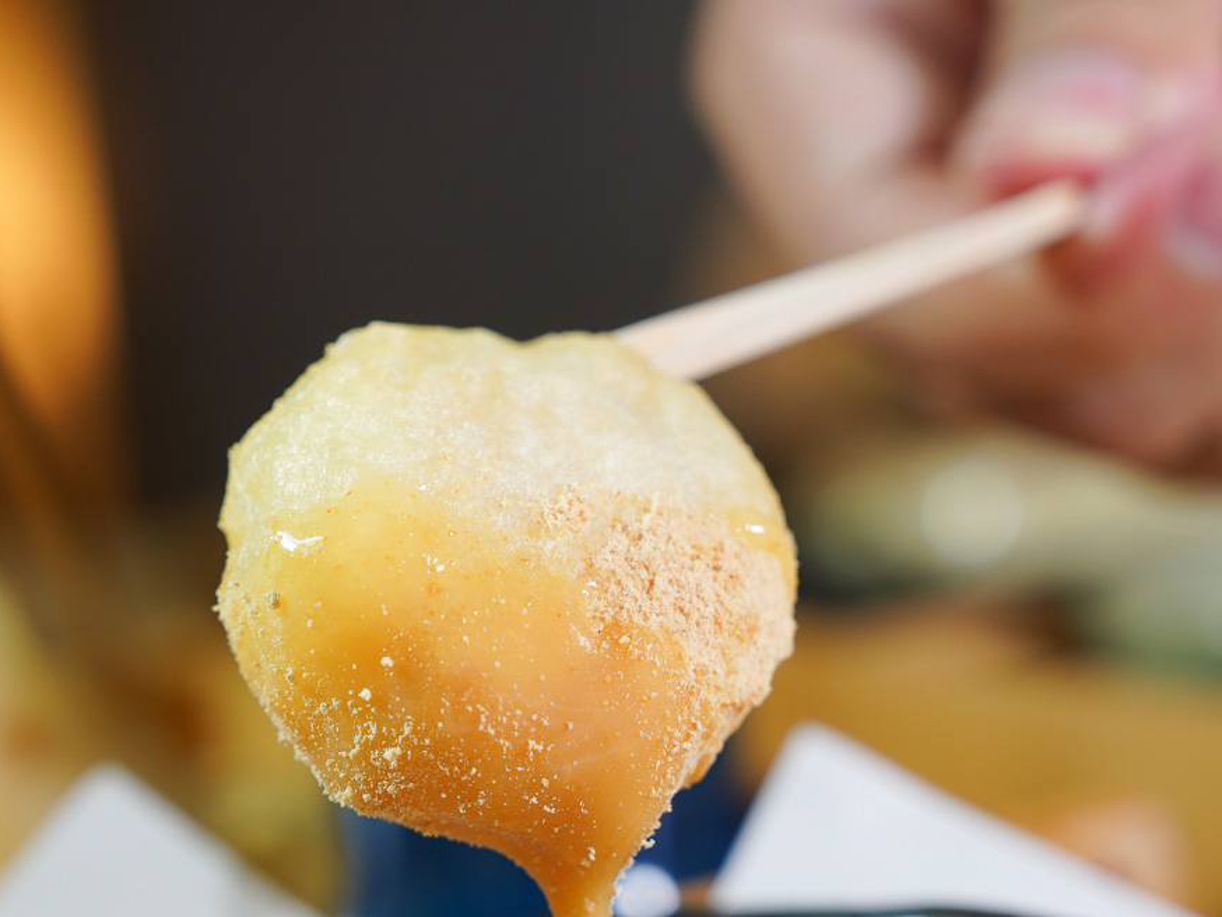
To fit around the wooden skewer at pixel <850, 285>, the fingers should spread 0.2 inches.
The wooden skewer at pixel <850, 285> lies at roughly 7.2 inches from the camera.
